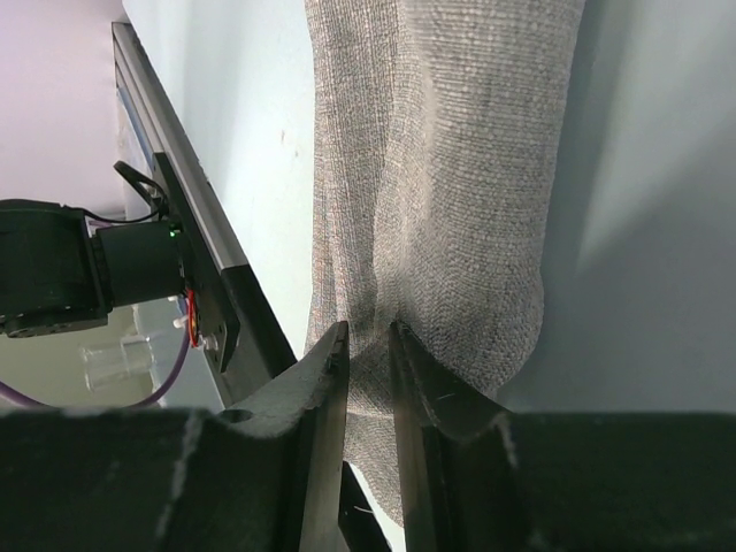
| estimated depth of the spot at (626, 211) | 9.0 cm |
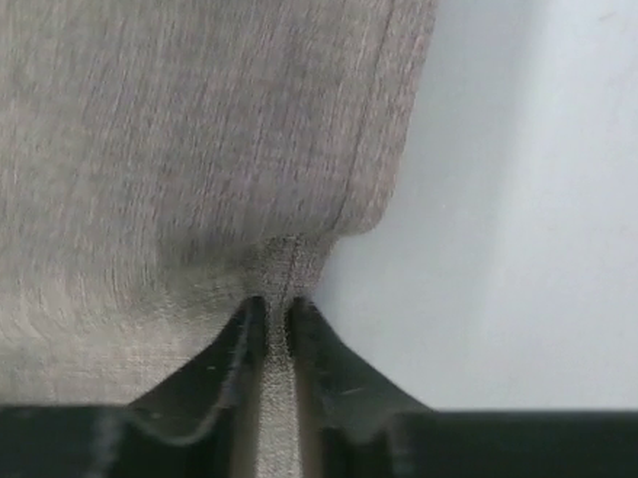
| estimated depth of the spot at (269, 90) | 13.5 cm |
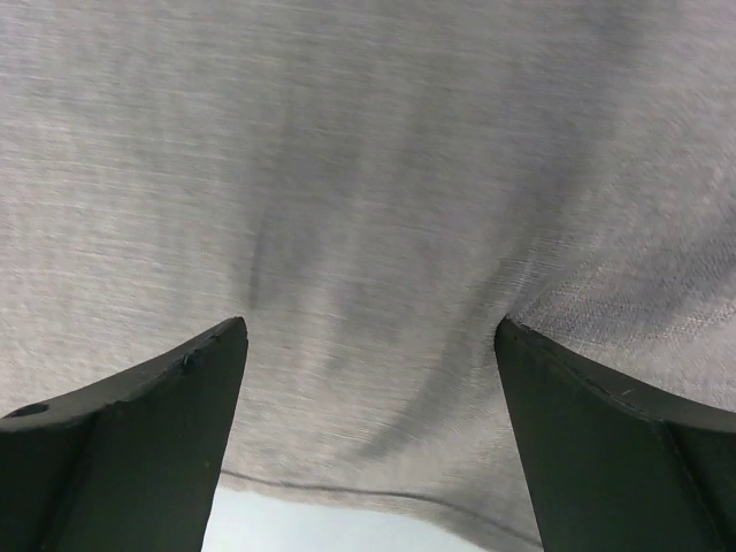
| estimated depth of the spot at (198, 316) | 16.8 cm |
